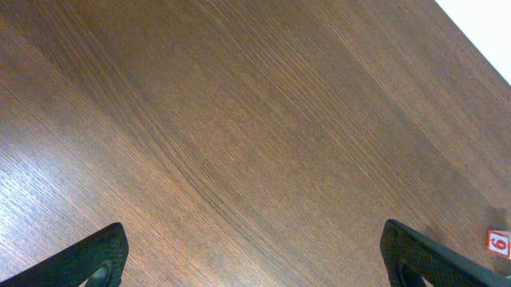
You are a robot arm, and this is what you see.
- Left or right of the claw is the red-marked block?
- Confirmed: right.
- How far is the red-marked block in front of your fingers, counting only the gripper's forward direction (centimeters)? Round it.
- Looks like 19 centimeters.
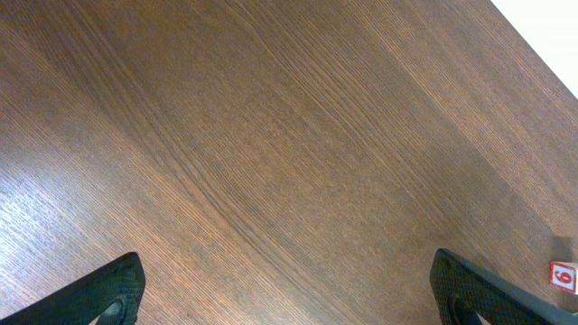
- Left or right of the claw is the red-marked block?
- Confirmed: right.
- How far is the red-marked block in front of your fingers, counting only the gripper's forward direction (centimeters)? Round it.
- Looks like 19 centimeters.
